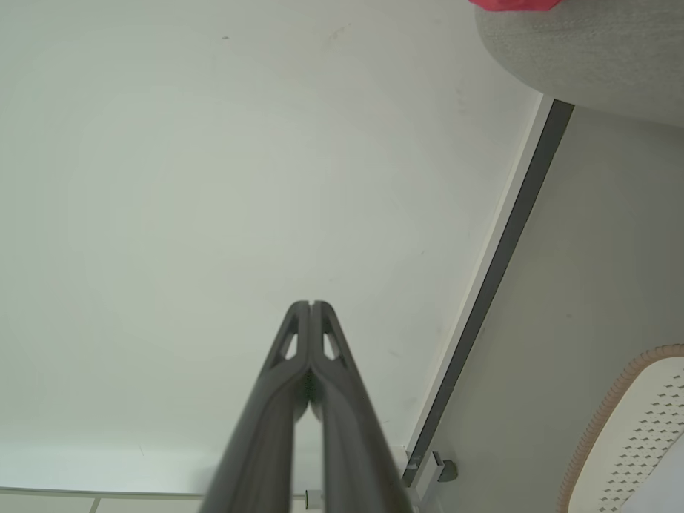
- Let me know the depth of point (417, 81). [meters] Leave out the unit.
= 0.622
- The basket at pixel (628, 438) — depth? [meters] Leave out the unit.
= 0.399
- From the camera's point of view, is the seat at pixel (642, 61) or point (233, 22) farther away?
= point (233, 22)
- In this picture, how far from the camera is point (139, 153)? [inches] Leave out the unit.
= 23.9
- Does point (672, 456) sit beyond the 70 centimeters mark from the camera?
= No.
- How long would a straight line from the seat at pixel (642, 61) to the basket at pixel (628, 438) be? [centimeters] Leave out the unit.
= 39.1
